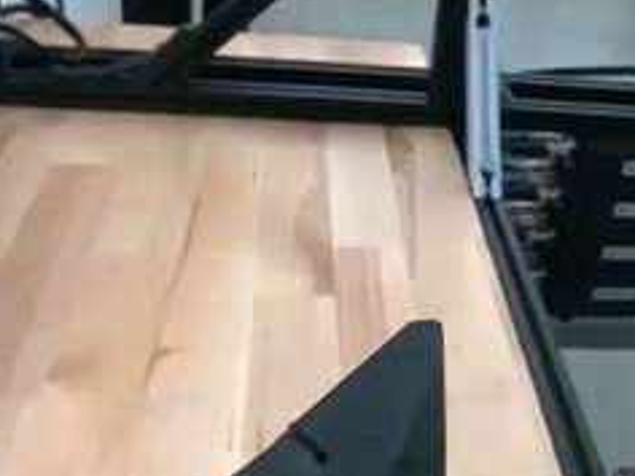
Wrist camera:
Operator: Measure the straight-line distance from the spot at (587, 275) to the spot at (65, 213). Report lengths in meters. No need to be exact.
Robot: approx 0.43 m
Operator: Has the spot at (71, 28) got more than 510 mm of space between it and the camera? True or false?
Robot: True.
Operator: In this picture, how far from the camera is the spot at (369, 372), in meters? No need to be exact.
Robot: It's 0.09 m away.
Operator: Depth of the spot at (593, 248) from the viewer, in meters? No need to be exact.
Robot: The spot at (593, 248) sits about 0.72 m away.
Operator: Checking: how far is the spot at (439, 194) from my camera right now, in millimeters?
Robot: About 588 mm from the camera.
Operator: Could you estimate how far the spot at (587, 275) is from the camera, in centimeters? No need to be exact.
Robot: The depth is 74 cm.
